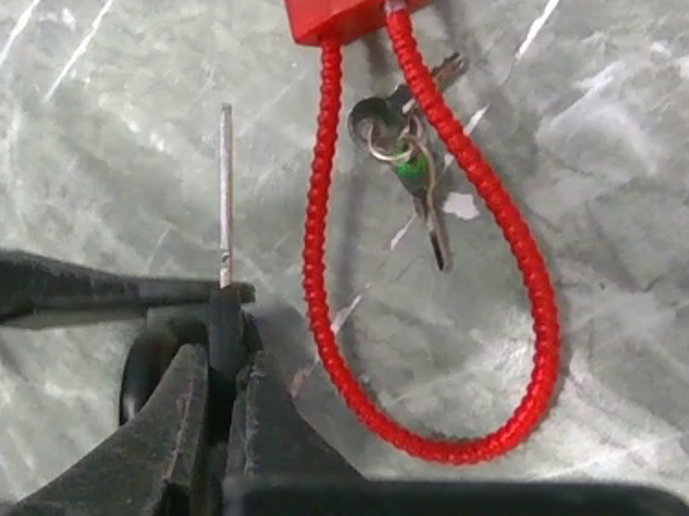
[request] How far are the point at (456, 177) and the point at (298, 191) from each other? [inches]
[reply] 1.9
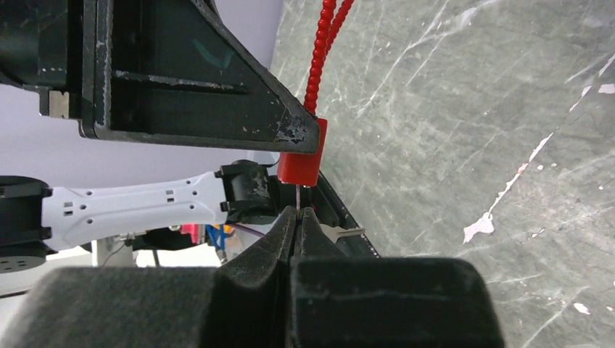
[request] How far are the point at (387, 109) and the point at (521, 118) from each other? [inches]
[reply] 5.8
